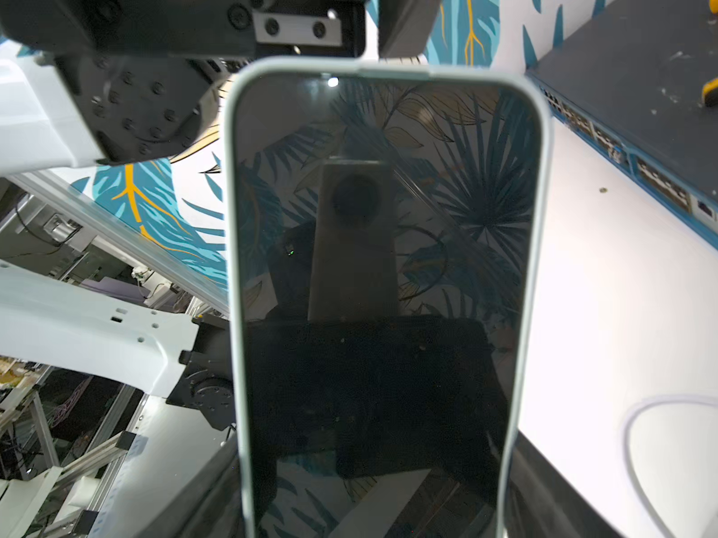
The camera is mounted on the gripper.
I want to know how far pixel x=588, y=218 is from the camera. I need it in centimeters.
Pixel x=588, y=218 sits about 27.8 cm away.
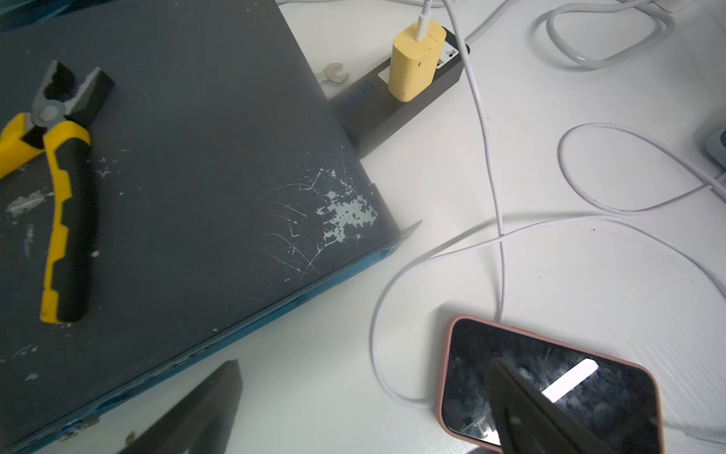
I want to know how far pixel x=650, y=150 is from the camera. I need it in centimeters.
Pixel x=650, y=150 sits about 26.2 cm away.
